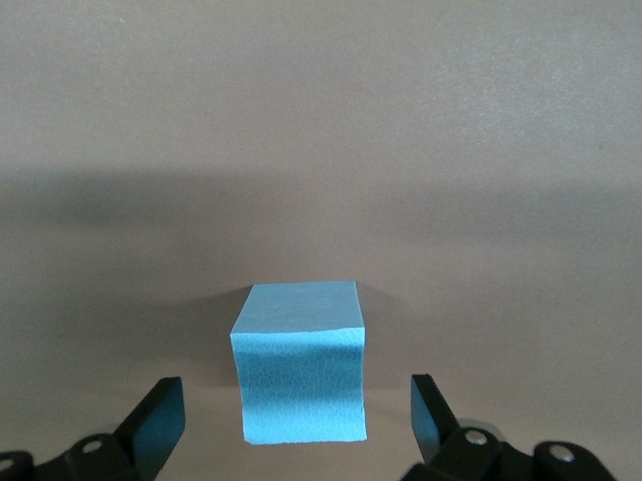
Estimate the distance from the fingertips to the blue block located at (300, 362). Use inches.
0.3 in

